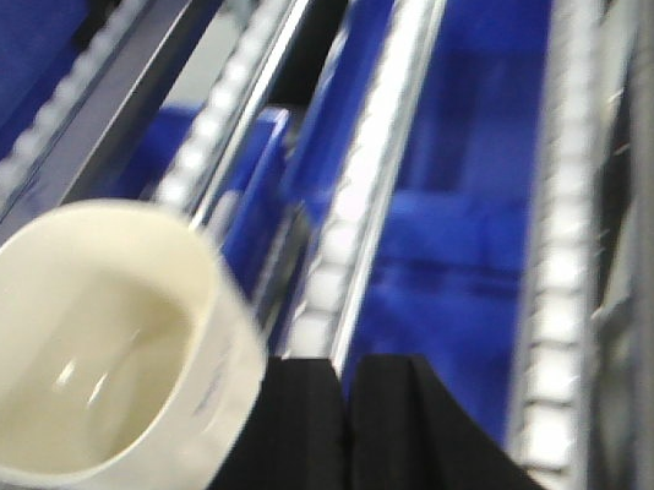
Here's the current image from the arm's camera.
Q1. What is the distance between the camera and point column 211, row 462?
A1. 31.9 cm

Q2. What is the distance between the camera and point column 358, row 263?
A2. 42.6 cm

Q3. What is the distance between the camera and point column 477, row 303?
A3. 81.8 cm

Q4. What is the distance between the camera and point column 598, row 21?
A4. 50.2 cm

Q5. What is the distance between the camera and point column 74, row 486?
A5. 27.4 cm

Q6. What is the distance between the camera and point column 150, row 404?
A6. 39.2 cm

